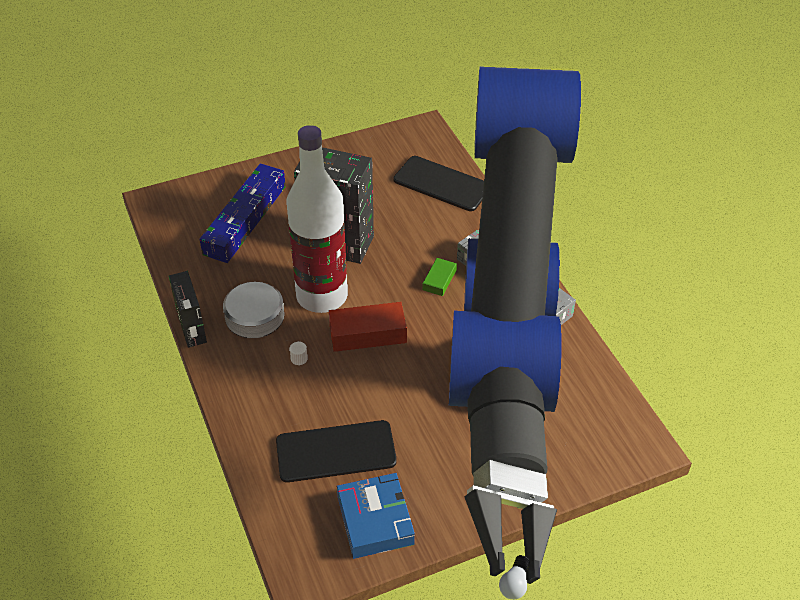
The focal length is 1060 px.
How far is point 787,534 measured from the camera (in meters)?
2.32

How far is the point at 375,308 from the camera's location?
1496 millimetres

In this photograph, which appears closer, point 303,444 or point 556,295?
point 556,295

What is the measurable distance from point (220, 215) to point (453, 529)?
0.62m

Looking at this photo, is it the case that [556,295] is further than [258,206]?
No

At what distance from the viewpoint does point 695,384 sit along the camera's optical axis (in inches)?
102.40

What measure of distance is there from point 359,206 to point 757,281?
5.462 ft

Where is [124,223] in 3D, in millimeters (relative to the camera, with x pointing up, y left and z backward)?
(215, 775, -2977)

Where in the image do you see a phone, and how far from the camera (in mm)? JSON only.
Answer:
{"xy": [441, 183], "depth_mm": 1712}

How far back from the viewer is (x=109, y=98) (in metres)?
3.36

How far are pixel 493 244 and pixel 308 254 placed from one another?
40.0cm

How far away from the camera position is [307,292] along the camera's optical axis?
150.9 centimetres

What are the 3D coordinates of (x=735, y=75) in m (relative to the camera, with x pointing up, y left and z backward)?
(0.732, -1.093, -3.450)

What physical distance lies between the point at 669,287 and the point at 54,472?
161.7cm

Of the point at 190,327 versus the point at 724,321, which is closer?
the point at 190,327

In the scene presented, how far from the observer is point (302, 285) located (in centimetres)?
150.4

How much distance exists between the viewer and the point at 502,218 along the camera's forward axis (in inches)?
44.12

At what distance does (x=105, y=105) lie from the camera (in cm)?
333.5
